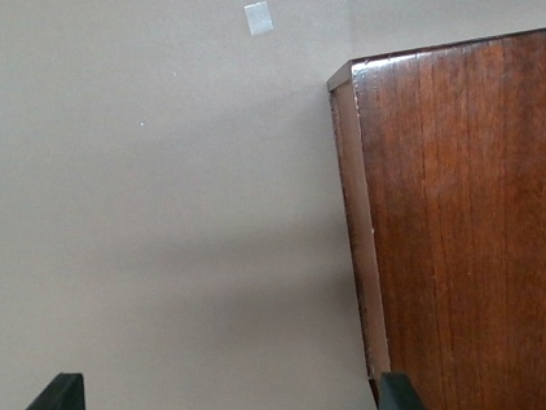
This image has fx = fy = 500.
- Out of the box @ <519, 250> and pixel <34, 281>, which is closer in?
- The box @ <519, 250>.
- Give the 3D distance separating the box @ <519, 250> and pixel <34, 281>.
- 498 millimeters.
- closest to cam between pixel <102, 61> and pixel <496, 120>?
- Pixel <496, 120>.
- What depth does the camera see pixel <541, 259> at?
- 336 millimeters.
- Compare pixel <365, 66> with pixel <136, 282>: which one is closer to the camera?
- Pixel <365, 66>.
- Pixel <545, 115> — depth?
- 320 millimeters.
